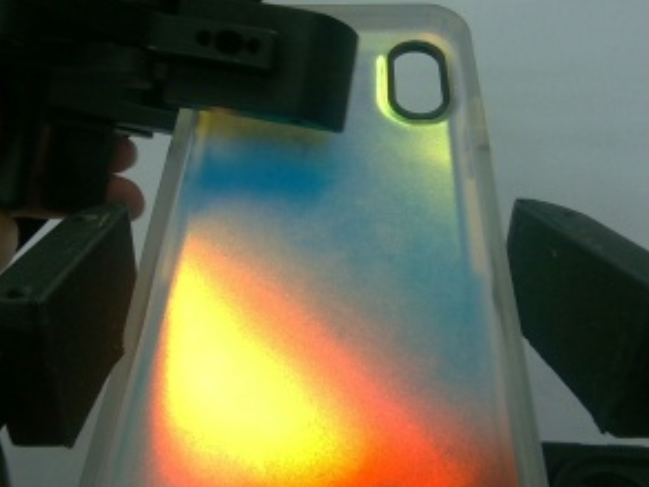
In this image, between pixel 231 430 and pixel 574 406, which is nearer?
pixel 231 430

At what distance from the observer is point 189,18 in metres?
0.094

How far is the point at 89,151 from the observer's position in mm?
133

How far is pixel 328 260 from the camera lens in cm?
9.5

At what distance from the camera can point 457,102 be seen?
10.7cm

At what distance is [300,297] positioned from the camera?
3.61 inches

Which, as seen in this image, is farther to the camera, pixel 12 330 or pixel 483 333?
pixel 483 333

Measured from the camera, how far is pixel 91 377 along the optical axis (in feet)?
0.253

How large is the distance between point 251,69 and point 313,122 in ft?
0.049

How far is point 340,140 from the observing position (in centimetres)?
10.5

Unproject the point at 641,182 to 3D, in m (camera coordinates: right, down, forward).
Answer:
(0.120, -0.023, 0.192)

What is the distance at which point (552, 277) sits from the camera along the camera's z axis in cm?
9.0

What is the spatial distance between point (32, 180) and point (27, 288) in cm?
6.5

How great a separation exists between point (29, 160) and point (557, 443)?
159 mm

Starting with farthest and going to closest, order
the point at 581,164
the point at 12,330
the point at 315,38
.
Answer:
the point at 581,164, the point at 315,38, the point at 12,330

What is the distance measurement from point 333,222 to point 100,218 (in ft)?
0.146

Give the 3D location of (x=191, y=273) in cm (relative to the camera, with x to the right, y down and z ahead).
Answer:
(-2.6, 0.6, 9.4)

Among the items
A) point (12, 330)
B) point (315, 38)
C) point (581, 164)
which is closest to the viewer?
point (12, 330)

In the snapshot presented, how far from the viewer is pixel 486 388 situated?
0.086 m

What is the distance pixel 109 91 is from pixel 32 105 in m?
0.020

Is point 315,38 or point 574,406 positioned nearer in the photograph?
point 315,38

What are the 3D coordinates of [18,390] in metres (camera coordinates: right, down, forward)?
(-0.044, 0.021, 0.066)

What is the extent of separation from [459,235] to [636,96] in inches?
6.93
